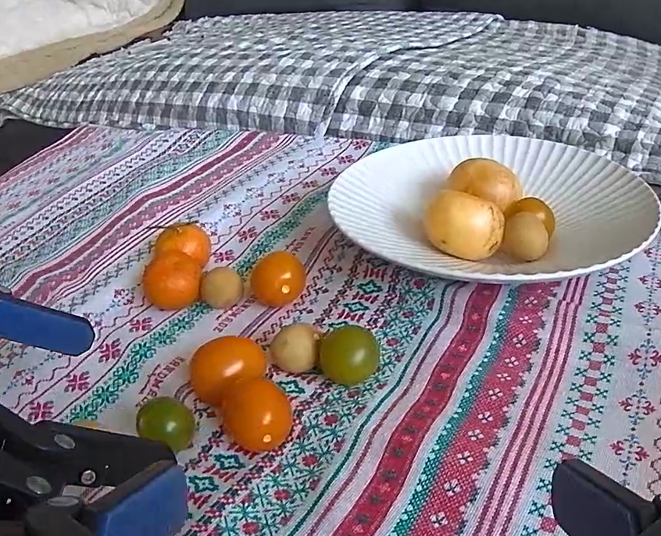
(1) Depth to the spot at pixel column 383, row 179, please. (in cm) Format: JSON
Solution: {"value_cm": 41.2}
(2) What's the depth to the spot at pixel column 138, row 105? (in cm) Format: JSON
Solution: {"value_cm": 70.3}
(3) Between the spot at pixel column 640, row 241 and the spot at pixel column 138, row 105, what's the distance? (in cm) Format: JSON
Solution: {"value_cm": 61.9}
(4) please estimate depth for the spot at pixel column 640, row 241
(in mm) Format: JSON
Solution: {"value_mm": 289}
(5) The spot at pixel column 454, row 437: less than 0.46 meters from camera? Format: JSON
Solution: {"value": true}
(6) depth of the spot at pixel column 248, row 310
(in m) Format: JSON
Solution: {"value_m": 0.350}
